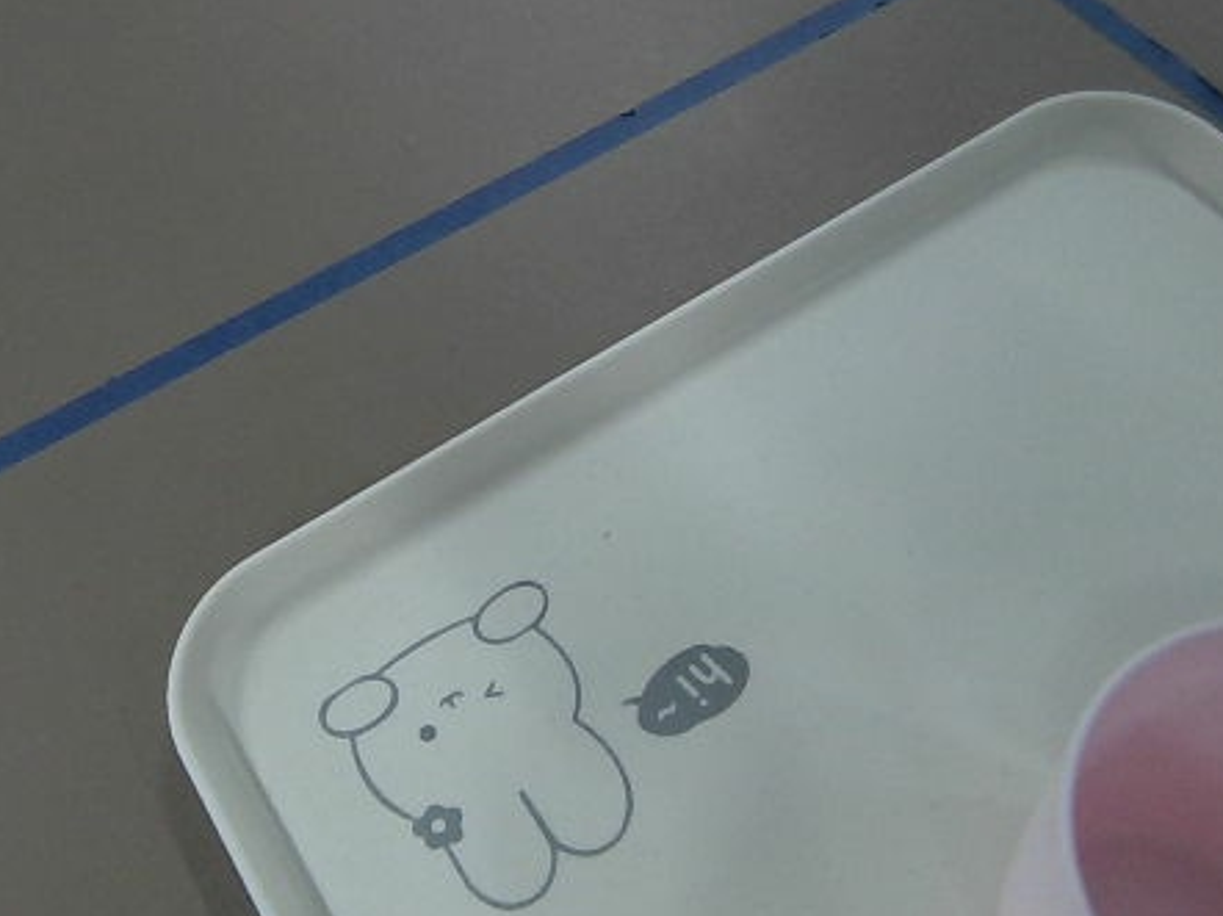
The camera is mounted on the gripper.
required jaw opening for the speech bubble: 0.6 in.
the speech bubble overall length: 1.1 in.
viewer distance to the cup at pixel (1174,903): 10.0 in.
